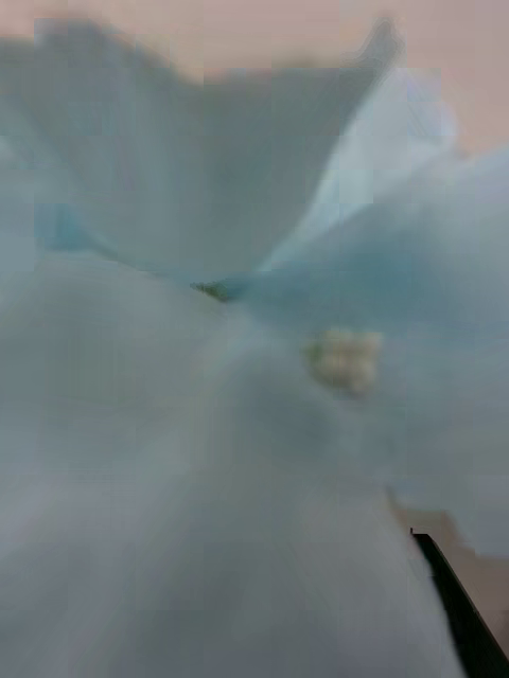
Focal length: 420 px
Prompt: Calculate the distance from the point at (314, 41) to the point at (388, 32). Use inches.
Response: 1.1 inches.

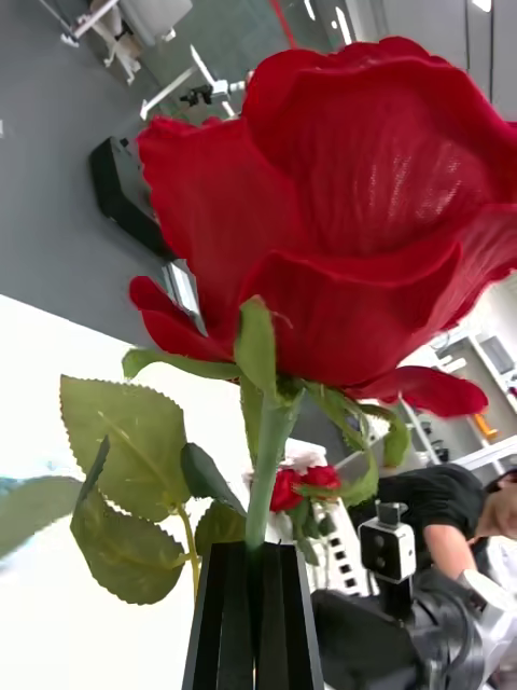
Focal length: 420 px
Prompt: Calculate the distance from the point at (396, 516) to the point at (67, 33).
a. 86.7 inches
b. 173.6 inches
c. 43.3 inches
Response: b

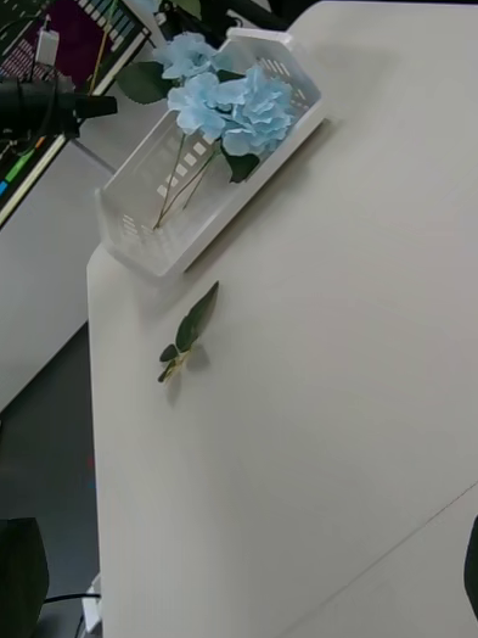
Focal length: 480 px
Prompt: Calculate the distance from the point at (218, 401) to the point at (322, 128).
a. 15.6 inches
b. 9.4 inches
c. 5.6 inches
d. 25.9 inches
Response: a

